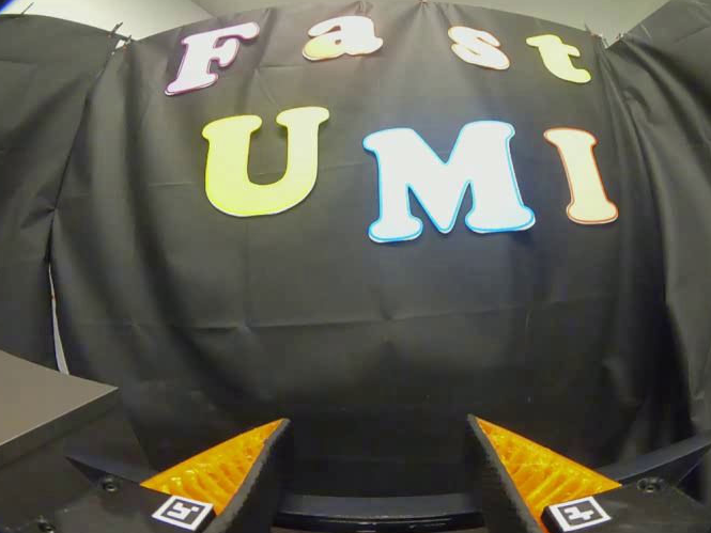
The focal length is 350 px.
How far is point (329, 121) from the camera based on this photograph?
806 millimetres

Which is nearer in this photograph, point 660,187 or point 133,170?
point 660,187

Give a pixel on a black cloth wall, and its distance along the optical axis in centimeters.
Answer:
(380, 318), 72.8 centimeters

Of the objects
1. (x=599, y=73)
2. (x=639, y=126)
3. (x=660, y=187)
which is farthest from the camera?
(x=599, y=73)

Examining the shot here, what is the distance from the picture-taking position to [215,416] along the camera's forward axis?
2.480ft

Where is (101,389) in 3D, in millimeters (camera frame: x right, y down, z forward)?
(-212, 107, 212)

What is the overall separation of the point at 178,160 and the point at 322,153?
386 millimetres

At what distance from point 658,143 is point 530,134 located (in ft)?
1.293

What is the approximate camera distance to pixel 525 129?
734 mm

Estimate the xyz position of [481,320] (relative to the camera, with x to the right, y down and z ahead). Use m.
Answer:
(0.267, 0.131, 0.700)

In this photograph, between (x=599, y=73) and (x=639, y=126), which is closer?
(x=639, y=126)

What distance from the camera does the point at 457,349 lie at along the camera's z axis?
700 mm

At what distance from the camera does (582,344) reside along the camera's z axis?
26.85 inches

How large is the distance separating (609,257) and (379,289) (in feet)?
1.884

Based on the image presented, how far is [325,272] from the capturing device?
758 mm

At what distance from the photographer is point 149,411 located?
2.419 feet

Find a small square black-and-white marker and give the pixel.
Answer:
(182,512)

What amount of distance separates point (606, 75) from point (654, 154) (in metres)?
0.386

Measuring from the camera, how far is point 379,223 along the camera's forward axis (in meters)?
0.750
